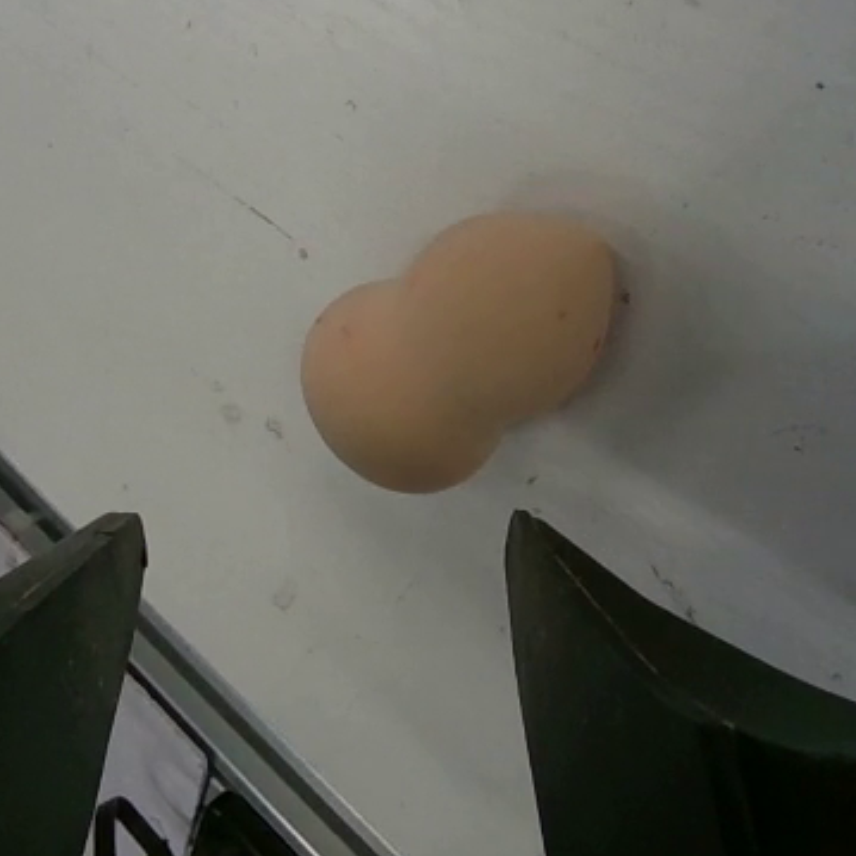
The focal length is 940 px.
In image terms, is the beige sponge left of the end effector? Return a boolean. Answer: False
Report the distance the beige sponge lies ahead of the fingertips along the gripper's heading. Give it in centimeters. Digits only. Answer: 1.7
